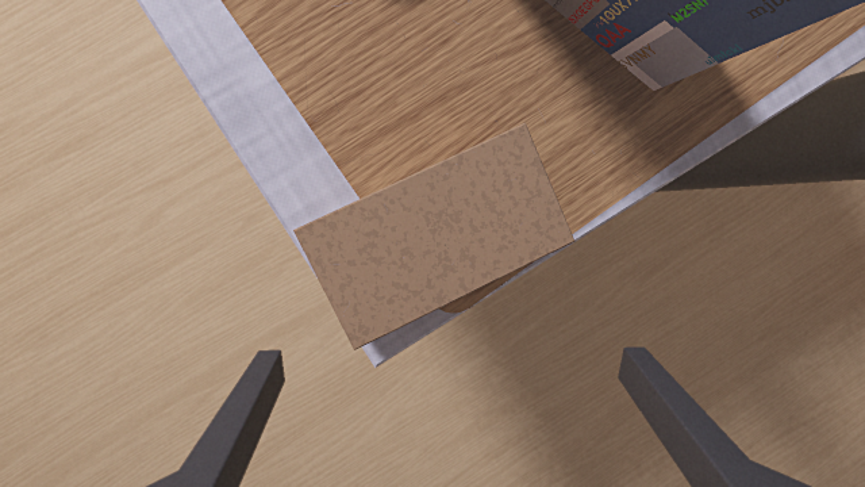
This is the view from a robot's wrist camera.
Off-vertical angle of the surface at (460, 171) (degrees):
90°
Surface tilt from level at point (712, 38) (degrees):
90°
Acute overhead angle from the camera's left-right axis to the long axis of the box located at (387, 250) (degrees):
25°
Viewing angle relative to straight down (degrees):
9°
